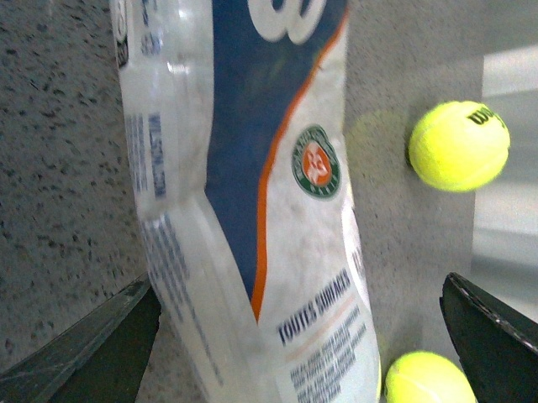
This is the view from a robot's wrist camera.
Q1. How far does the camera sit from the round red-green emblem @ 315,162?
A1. 0.117 metres

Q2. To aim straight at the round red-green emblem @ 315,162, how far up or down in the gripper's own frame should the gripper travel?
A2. up by 0.024 metres

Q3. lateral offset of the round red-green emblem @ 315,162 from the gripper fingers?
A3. right by 0.008 metres

